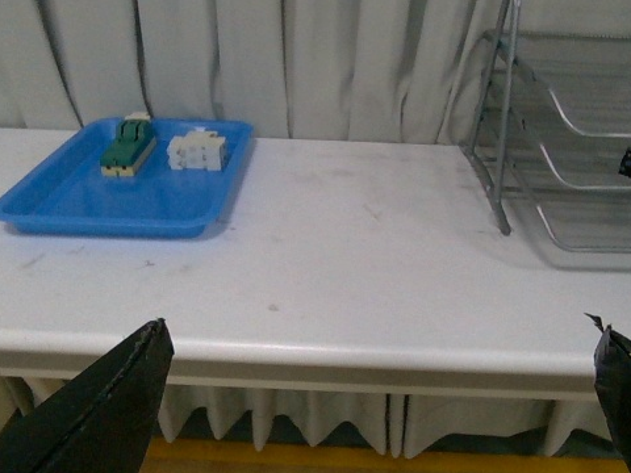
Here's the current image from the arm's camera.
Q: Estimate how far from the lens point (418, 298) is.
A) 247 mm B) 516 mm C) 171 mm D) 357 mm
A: B) 516 mm
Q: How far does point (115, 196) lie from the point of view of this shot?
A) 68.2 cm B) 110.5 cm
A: A) 68.2 cm
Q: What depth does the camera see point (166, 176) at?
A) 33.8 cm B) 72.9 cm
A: B) 72.9 cm
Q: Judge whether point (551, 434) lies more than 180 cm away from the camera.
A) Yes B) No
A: B) No
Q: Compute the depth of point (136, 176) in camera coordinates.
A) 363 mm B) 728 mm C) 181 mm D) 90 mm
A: B) 728 mm
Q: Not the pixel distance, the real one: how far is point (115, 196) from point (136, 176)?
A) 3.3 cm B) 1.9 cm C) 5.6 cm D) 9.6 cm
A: C) 5.6 cm
